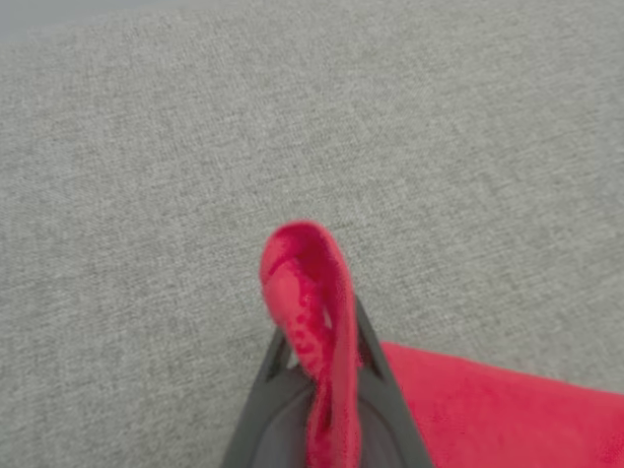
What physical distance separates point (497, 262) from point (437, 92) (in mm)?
68

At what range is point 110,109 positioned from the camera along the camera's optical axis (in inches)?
6.62

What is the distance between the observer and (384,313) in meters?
0.12

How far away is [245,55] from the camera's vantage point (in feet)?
0.61

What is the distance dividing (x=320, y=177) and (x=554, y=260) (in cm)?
7.0

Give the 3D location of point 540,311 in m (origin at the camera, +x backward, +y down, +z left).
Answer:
(-0.124, 0.020, -0.059)

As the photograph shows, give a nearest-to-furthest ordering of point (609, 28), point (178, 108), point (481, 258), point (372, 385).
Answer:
point (372, 385), point (481, 258), point (178, 108), point (609, 28)

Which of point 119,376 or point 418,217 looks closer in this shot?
point 119,376

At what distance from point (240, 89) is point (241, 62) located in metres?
0.01

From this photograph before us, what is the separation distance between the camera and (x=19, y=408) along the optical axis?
4.45 inches

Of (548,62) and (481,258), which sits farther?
(548,62)

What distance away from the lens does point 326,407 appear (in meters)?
0.08

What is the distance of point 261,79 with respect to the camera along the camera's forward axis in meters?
0.18

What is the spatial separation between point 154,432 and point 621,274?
125 mm

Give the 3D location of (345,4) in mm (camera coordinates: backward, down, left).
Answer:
(-204, -92, -13)

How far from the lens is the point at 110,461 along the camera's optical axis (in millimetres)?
107

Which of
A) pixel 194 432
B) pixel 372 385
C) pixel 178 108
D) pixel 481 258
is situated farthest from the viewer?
pixel 178 108

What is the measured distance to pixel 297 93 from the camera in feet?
0.56

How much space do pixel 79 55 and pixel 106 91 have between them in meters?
0.03

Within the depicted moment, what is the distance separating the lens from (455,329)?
4.79 inches

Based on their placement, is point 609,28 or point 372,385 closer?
point 372,385

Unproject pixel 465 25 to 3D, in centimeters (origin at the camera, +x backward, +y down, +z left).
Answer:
(-19.3, -8.0, -5.9)

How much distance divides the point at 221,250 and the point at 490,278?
7.2 centimetres
